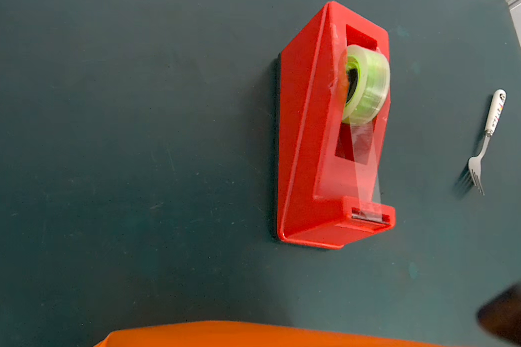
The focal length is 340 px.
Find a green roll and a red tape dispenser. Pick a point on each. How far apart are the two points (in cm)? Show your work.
Green roll: pixel (366, 63), depth ~ 21.2 cm
Red tape dispenser: pixel (333, 82), depth ~ 21.7 cm
Difference across the image ~ 2.2 cm
Depth difference = 21.7 - 21.2 = 0.5 cm
Total distance = sqrt(difference across the image**2 + depth difference**2) = sqrt(2.2**2 + 0.5**2) = 2.3 cm
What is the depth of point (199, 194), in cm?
22.6
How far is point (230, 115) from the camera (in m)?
0.250
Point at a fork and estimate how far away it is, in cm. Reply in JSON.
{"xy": [499, 93], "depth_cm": 45.0}
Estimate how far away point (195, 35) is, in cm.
25.0
